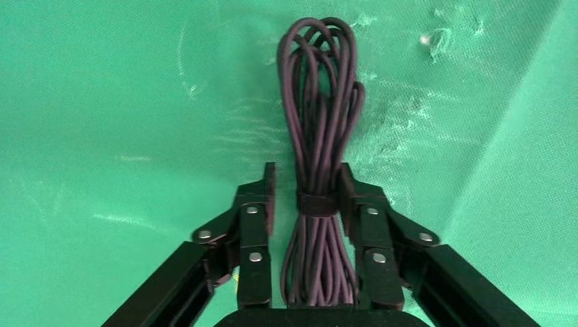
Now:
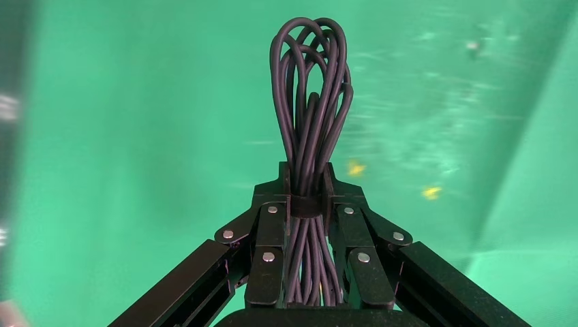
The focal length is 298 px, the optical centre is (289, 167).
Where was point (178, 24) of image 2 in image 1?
out of view
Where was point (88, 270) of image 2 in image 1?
out of view
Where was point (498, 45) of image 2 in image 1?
[458, 39]
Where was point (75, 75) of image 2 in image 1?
out of view
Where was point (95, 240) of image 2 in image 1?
out of view
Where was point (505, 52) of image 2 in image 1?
[467, 50]
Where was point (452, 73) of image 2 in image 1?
[397, 76]
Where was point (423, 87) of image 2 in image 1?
hidden
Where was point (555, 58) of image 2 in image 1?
[529, 63]
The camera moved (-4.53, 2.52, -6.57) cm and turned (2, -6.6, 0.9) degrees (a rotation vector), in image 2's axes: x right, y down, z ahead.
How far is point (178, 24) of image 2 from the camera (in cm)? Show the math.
Same point in image 1: out of view, so can't triangulate
Estimated depth ≈ 24.6 cm
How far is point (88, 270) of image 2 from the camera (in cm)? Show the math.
Same point in image 1: out of view, so can't triangulate
Estimated depth ≈ 32.1 cm
